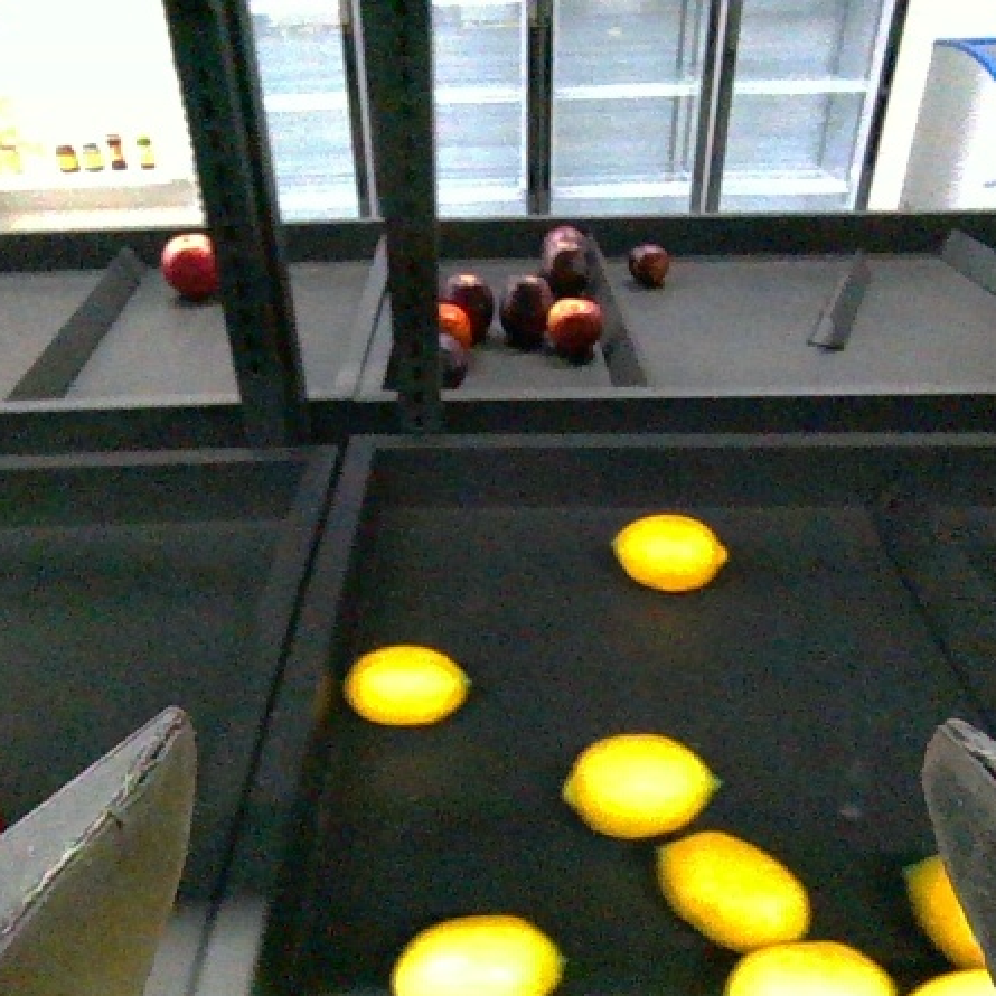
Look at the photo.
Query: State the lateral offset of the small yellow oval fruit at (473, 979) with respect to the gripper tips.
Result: 1.5 centimetres left.
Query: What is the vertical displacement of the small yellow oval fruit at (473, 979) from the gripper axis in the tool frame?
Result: 33.7 centimetres down.
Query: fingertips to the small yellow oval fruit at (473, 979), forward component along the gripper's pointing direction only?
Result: About 19.9 centimetres.
